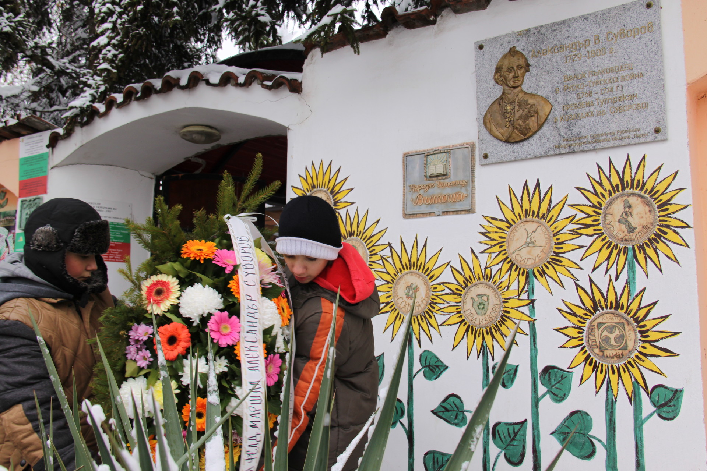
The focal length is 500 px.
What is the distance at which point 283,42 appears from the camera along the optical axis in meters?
4.98

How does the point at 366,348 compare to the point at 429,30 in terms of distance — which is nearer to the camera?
the point at 366,348

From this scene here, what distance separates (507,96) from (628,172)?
71cm

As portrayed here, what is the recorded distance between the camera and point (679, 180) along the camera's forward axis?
2.18 metres

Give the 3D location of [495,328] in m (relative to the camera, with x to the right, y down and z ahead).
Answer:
(0.72, 0.48, 2.54)

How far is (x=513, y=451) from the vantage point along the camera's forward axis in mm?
2426

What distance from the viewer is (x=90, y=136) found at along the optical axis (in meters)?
4.14

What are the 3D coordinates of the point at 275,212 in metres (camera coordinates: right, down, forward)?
(-0.82, -0.24, 5.26)

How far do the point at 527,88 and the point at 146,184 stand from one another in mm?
3671

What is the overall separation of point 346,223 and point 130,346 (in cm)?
181

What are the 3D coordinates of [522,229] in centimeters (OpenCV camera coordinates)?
(85, -3, 252)

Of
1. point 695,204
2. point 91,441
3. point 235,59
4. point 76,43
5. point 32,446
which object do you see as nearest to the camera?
point 32,446

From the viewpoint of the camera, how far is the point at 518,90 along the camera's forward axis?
258 centimetres

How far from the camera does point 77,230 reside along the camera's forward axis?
168cm

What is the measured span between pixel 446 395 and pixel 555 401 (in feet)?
1.81

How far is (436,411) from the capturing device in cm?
266

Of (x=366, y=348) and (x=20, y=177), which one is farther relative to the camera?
(x=20, y=177)

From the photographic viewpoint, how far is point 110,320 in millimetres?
1479

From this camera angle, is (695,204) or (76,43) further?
(76,43)

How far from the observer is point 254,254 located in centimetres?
154

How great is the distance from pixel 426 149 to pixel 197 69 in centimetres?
185

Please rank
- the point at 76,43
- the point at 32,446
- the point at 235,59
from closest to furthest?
1. the point at 32,446
2. the point at 235,59
3. the point at 76,43

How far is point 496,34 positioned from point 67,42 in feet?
23.4
